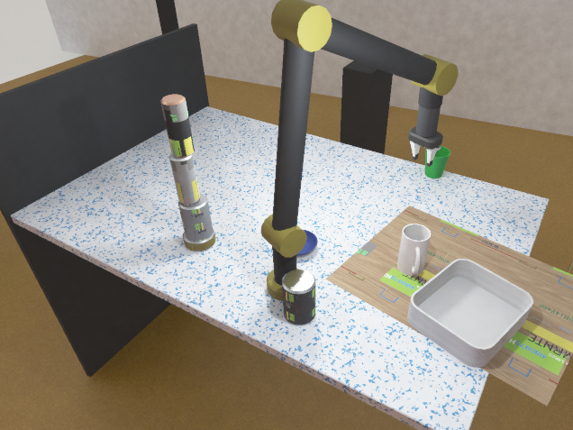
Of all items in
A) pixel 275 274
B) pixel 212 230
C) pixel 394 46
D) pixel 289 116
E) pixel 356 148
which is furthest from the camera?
pixel 356 148

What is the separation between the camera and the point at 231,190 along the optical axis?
1.493 m

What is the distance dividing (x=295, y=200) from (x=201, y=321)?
132.1 cm

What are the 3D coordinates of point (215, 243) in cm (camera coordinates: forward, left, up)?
(128.5, 19.3, -8.0)

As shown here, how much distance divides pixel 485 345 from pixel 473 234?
0.388 metres

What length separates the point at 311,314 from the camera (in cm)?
103.2

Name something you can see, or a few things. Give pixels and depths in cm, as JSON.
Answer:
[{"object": "cup", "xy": [437, 163], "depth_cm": 146.7}, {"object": "bin", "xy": [469, 311], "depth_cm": 105.1}, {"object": "can", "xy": [299, 297], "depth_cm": 98.4}]

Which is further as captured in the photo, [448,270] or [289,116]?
[448,270]

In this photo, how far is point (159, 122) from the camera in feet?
5.957

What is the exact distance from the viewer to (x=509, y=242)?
1245 mm

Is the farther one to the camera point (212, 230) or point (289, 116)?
point (212, 230)

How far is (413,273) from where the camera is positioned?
1.120 m

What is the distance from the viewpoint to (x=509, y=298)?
1055 millimetres

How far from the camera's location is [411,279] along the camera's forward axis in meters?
1.147

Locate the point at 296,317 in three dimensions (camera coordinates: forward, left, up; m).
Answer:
(1.024, -0.023, -0.228)

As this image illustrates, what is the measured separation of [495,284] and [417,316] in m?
0.225

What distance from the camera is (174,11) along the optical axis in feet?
8.621

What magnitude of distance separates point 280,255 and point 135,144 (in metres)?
0.954
